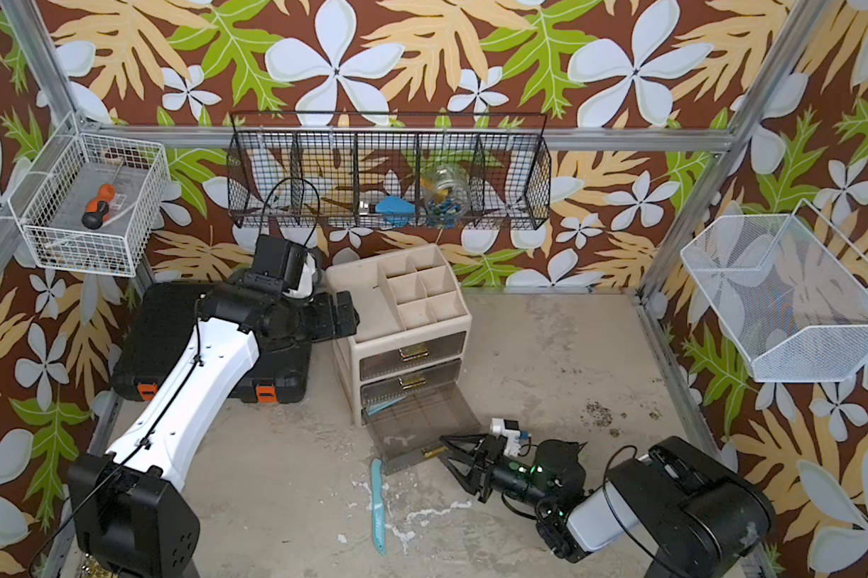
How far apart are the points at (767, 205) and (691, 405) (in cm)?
42.0
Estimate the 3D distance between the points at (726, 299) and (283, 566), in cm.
95.2
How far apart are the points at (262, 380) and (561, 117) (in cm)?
73.0
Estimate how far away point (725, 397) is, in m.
1.00
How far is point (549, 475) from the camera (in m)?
0.72
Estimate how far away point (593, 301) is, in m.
1.23
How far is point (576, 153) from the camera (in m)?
1.00
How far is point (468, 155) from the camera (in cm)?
96.4
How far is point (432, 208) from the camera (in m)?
0.98
